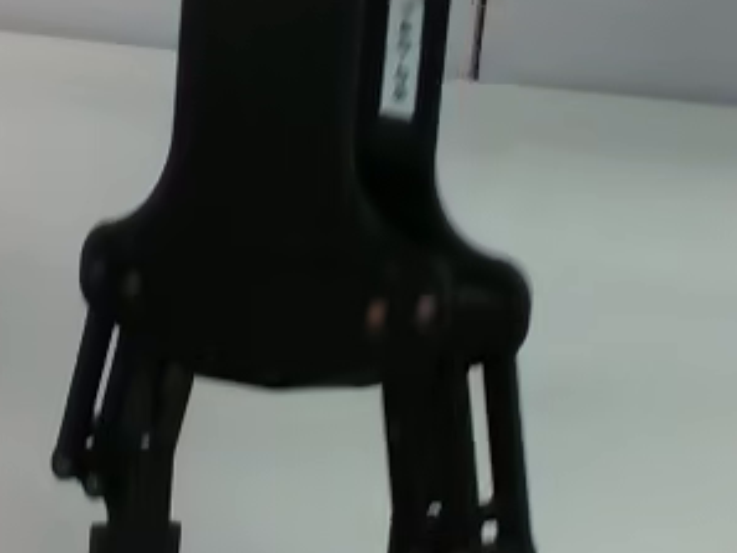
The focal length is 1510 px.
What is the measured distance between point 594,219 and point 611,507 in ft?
0.763

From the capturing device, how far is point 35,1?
874mm

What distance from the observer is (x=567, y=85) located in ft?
2.814

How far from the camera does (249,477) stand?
474 millimetres

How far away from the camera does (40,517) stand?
447 mm

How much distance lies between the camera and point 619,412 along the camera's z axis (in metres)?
0.528

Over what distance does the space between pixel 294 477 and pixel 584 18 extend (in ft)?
1.448

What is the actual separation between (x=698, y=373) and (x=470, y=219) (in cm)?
15.1

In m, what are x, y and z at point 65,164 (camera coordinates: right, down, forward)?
(-0.139, -0.051, 0.698)

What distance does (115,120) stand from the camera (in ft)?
2.479

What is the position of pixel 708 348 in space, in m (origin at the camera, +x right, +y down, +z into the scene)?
(0.129, 0.028, 0.578)

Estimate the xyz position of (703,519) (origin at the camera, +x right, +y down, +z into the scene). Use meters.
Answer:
(0.105, 0.076, 0.472)

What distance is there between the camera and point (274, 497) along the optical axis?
1.524 feet

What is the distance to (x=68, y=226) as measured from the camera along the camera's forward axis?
2.085 ft

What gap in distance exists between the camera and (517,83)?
2.822ft

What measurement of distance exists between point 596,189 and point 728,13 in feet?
0.578
